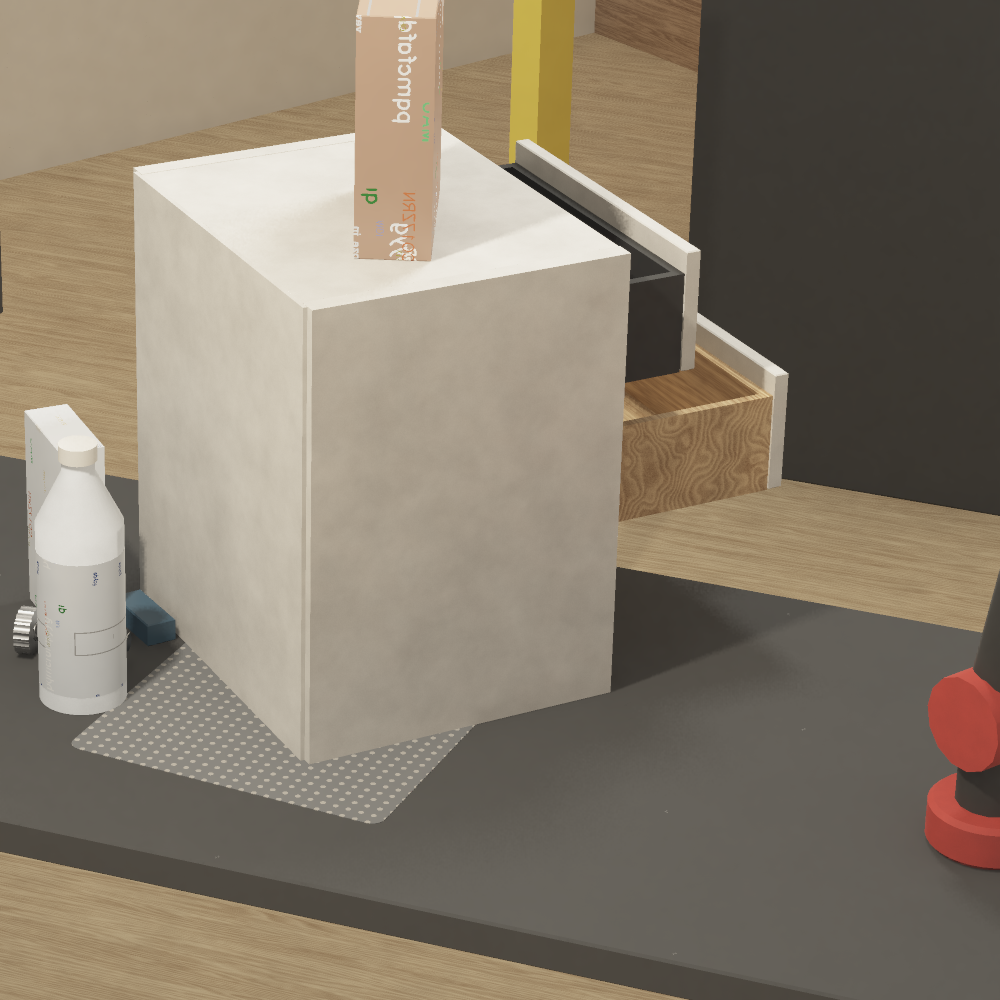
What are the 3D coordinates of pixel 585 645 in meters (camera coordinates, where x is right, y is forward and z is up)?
(0.067, 2.879, -0.114)

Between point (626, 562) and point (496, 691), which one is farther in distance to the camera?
point (626, 562)

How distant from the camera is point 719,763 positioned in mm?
2813

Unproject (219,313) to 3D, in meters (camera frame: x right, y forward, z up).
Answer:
(-0.212, 2.775, 0.141)

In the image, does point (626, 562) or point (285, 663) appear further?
point (626, 562)

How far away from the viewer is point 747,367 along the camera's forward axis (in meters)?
2.932

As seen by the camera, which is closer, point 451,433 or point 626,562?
point 451,433

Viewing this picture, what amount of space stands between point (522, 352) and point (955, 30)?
86.06 inches

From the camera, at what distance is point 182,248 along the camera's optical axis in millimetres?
2816

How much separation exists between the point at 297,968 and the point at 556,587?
4.075 ft

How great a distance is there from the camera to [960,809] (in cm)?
269.1

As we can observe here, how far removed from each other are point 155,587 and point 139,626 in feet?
0.166

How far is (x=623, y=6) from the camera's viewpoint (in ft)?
22.374

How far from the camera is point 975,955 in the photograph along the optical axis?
2.577 metres

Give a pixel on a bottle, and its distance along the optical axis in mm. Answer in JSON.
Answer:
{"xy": [80, 588], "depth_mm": 2805}

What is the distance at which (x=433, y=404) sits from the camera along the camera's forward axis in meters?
2.716

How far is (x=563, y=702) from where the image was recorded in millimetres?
2891

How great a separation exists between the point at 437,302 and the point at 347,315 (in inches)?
2.90
